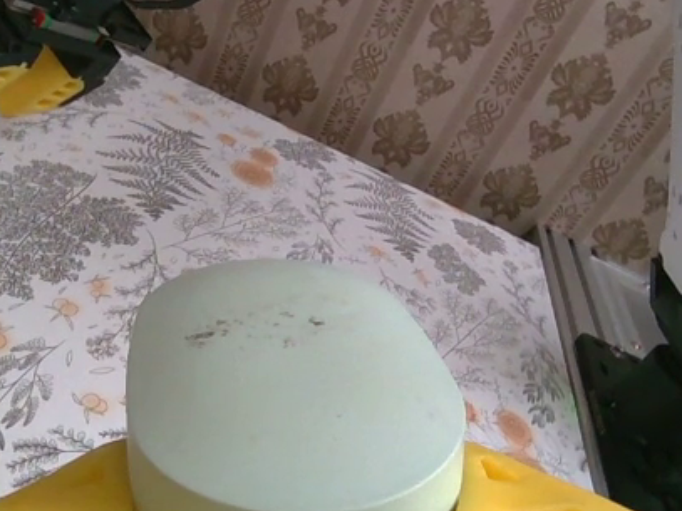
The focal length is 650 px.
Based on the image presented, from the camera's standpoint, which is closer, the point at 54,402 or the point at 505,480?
the point at 505,480

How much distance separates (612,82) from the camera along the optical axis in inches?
27.40

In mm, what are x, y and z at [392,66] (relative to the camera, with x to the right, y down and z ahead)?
(56, -207, 717)

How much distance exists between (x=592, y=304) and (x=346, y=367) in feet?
2.130

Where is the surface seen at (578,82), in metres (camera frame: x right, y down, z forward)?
(0.246, -0.180, 0.700)

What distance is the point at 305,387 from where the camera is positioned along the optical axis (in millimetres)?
71

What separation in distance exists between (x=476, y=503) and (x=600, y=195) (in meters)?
0.743

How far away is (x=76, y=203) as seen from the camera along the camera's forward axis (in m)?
0.443

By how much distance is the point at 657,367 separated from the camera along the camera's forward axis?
1.580 feet

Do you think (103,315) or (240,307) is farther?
(103,315)

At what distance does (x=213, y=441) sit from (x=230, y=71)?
730 millimetres

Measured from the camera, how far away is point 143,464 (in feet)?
0.210

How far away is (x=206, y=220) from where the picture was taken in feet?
1.634

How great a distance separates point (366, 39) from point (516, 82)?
167 mm

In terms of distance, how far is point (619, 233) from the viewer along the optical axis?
776 millimetres

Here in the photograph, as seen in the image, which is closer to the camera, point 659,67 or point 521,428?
point 521,428

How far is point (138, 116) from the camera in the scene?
580 mm
